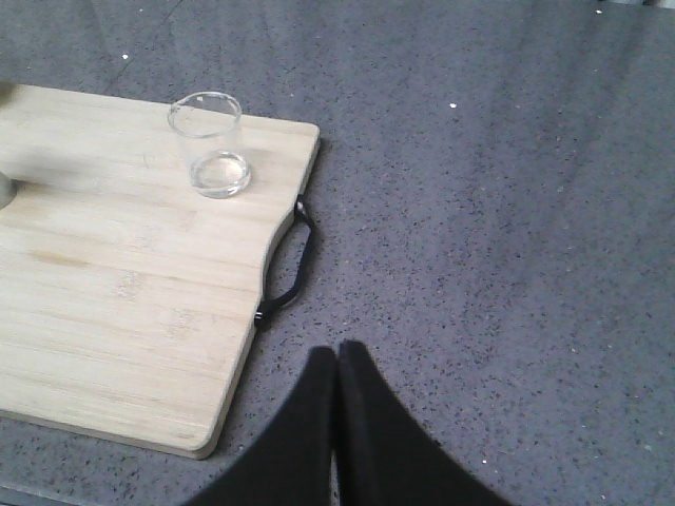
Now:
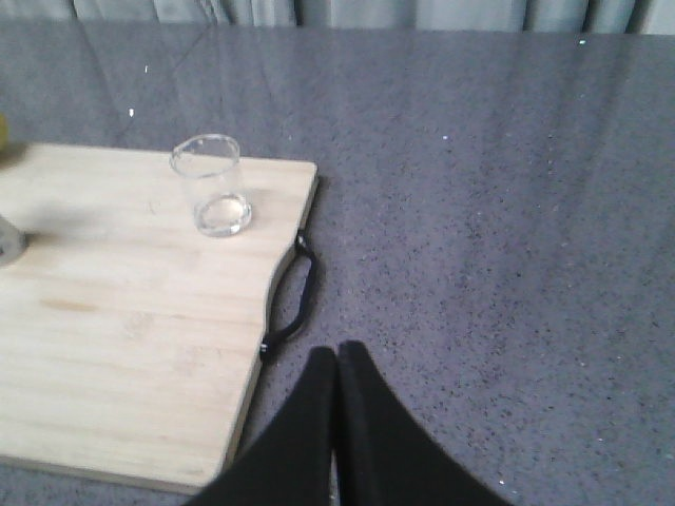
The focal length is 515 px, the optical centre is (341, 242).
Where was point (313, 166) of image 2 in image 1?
[316, 128]
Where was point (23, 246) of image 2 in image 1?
[11, 193]
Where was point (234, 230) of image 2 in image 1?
[232, 191]
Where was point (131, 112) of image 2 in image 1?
[124, 56]
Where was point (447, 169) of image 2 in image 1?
[453, 140]
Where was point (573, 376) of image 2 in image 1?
[563, 362]
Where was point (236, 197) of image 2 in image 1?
[235, 157]
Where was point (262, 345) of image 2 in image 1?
[257, 313]
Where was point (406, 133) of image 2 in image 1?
[413, 98]
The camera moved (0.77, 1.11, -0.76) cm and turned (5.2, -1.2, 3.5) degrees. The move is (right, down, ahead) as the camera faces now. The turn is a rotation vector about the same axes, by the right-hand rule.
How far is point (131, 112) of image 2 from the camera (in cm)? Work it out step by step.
Same point in image 1: (124, 56)
Lens distortion: small
Corrected for the turn = (124, 56) rotated by (-5.2, 1.2, -3.5) degrees = (133, 121)
Parallax in y = 121 - 112 = 9 px, too small to triangulate
Depth ≈ 57.3 cm
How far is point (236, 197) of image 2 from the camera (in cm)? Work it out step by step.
Same point in image 1: (235, 157)
Lens distortion: small
Corrected for the turn = (235, 157) rotated by (-5.2, 1.2, -3.5) degrees = (244, 211)
Parallax in y = 211 - 197 = 14 px
Pixels from centre = 211 - 242 = -31 px
Depth = (focal length * move down - pixels from centre * move ahead) / parallax = (515 * 1.11 - (-31) * (-0.76)) / 14 = (571.65 - 23.56) / 14 = 548.09 / 14 = 39.1 cm
